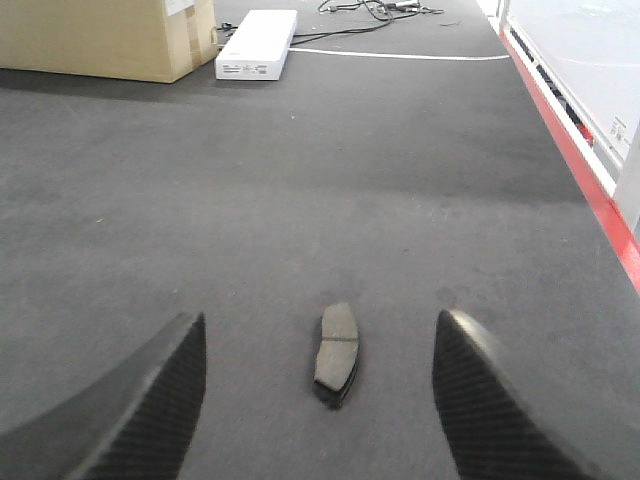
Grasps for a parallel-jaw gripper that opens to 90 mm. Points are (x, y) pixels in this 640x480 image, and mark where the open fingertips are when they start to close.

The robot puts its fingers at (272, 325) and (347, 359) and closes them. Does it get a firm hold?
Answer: No

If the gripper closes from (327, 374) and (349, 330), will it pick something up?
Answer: No

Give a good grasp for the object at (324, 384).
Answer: [[308, 348], [370, 354]]

